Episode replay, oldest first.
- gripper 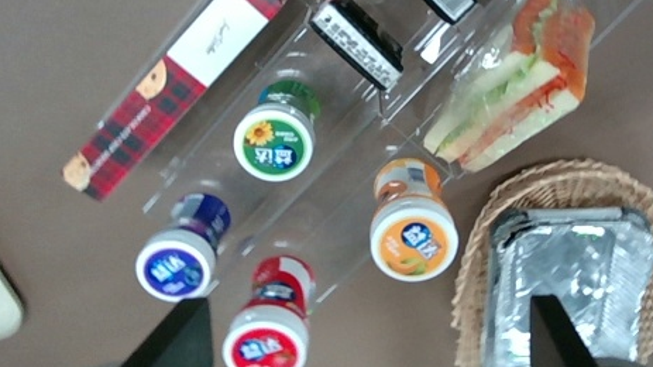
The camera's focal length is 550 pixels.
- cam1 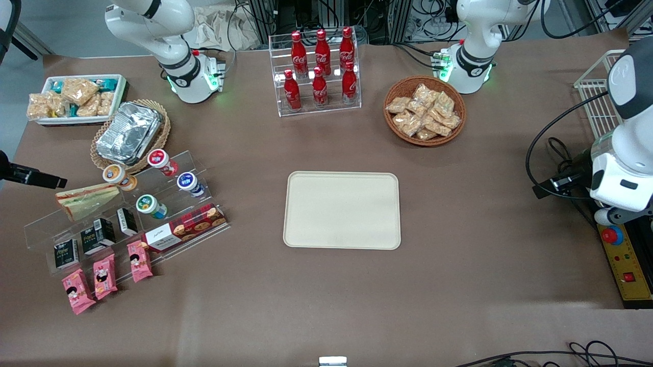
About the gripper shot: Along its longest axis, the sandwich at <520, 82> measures 14.0 cm.
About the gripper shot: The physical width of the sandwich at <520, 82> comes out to 5.6 cm.
